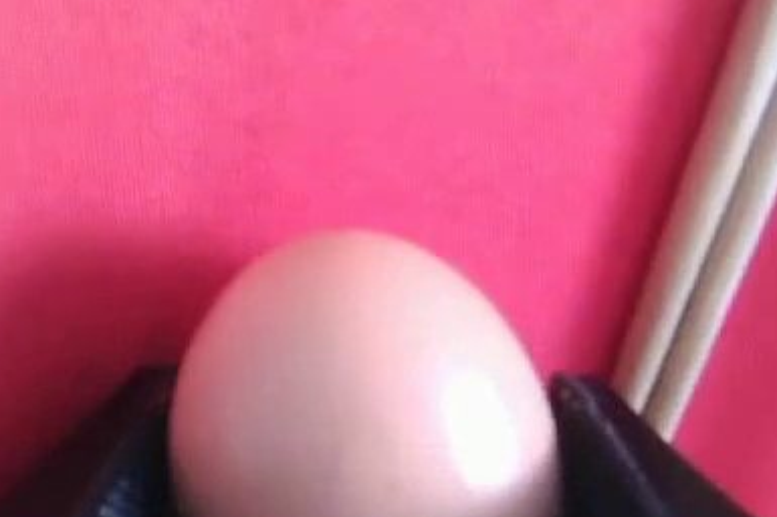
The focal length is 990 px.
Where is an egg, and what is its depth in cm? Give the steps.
Location: (364, 465)
Edge pixels: (172, 469), (558, 469)
Size in the image = 558 - 172 = 386 px
Physical size ≈ 3.7 cm
Depth = focal length · physical size / size in the image = 990 · 3.7 / 386 = 9.5 cm
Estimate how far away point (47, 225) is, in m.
0.11
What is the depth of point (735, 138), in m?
0.13
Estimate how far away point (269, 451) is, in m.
0.09
